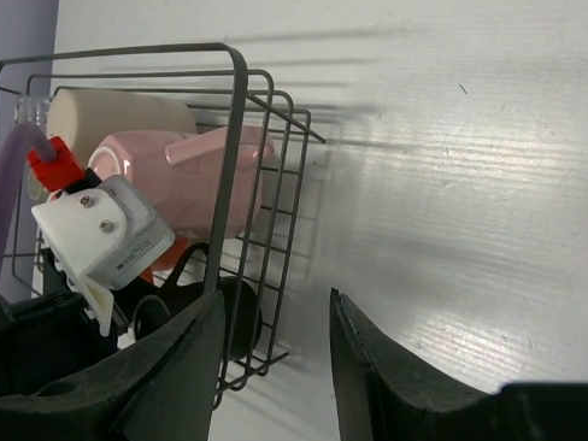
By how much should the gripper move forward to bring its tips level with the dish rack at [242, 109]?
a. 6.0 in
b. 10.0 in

a. 6.0 in

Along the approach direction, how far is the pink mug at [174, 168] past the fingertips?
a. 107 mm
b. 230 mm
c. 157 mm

c. 157 mm

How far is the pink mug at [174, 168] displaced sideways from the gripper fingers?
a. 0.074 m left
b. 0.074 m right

a. 0.074 m left

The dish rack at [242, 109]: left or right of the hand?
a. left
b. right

a. left

